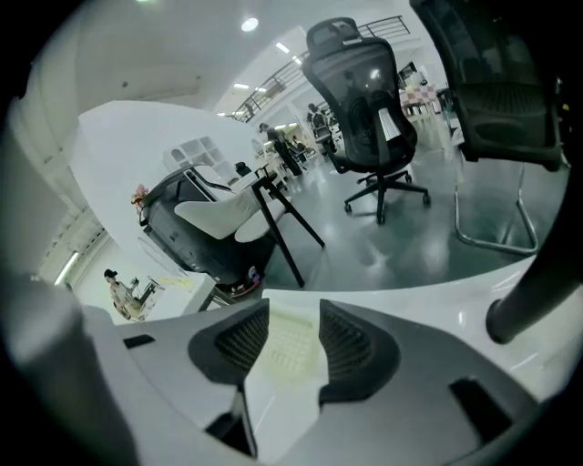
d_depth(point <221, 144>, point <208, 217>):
1.9 m.
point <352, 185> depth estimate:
1.5 m.
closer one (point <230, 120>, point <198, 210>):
Point <198, 210>.
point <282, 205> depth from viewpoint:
0.8 m.
